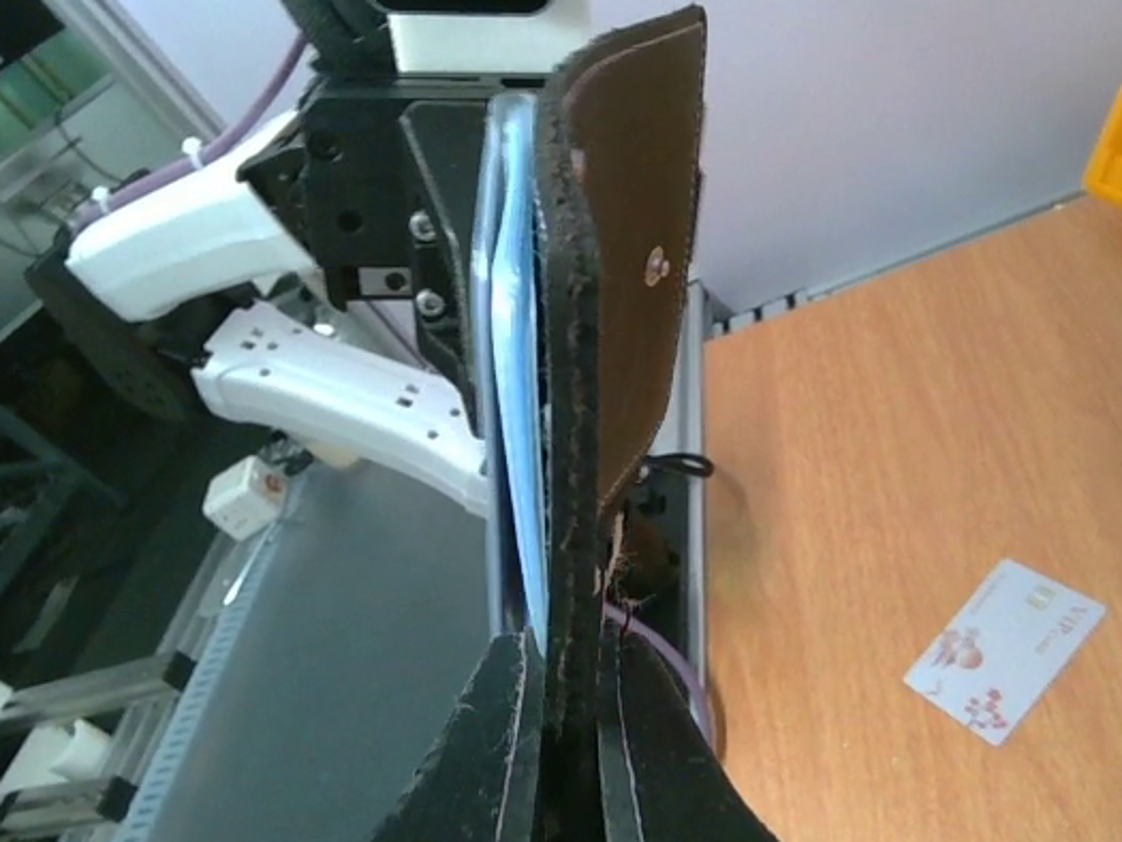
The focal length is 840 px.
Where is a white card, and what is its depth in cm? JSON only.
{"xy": [1024, 622], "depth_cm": 40.2}
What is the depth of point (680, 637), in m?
0.497
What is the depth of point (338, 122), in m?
0.198
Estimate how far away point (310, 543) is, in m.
0.815
